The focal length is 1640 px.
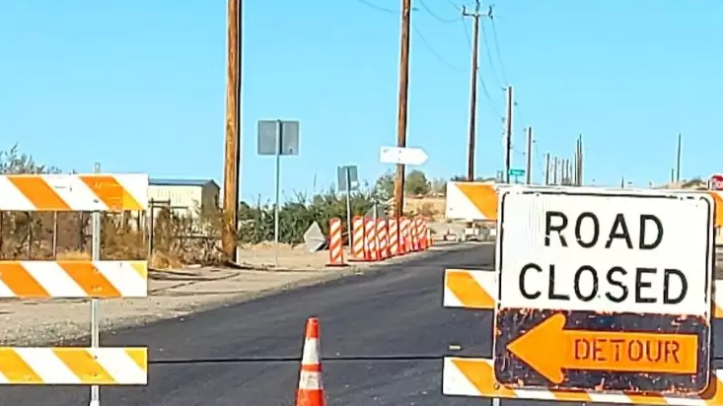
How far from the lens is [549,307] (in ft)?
34.2

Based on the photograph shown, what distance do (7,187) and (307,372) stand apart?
242 centimetres

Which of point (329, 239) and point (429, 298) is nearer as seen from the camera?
point (429, 298)

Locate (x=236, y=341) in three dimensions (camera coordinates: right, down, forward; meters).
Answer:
(-1.52, 1.68, 19.84)

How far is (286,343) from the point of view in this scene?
64.3 feet

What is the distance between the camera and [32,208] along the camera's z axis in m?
11.3

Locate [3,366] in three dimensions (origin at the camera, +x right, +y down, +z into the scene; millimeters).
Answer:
(-2419, 1102, 10978)

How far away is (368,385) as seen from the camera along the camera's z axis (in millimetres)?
14949

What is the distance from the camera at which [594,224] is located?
10.4 metres

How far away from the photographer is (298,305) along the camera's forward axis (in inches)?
1094

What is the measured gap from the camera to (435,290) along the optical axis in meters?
33.5

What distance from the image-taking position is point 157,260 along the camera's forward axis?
41.5m

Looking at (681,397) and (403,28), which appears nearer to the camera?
(681,397)

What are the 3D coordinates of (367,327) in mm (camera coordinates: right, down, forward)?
(81, 1707, 22420)

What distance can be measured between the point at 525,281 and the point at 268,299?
20.0 metres

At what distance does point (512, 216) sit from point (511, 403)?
3.52 m

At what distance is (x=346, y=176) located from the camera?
169 ft

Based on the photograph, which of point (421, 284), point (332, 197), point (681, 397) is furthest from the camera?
point (332, 197)

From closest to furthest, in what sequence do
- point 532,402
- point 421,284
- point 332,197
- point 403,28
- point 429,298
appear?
point 532,402
point 429,298
point 421,284
point 403,28
point 332,197

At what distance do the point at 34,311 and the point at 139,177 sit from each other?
14.8 metres

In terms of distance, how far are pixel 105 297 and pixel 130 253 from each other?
2941 centimetres

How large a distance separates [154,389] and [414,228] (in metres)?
50.1
